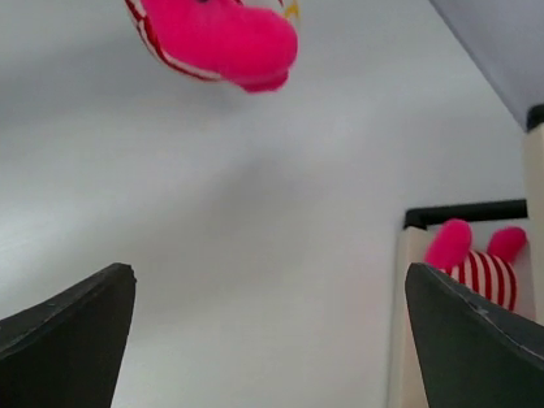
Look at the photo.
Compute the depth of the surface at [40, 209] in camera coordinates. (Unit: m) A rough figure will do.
around 0.48 m
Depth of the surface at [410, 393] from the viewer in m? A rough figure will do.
around 0.47 m
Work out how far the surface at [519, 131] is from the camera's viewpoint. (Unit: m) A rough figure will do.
around 0.68 m
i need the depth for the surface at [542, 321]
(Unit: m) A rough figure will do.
around 0.31 m
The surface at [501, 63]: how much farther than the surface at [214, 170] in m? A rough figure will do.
around 0.17 m
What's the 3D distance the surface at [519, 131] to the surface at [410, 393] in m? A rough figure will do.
around 0.41 m
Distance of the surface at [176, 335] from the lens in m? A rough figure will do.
around 0.47 m
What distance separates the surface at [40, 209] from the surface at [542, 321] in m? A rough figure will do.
around 0.43 m
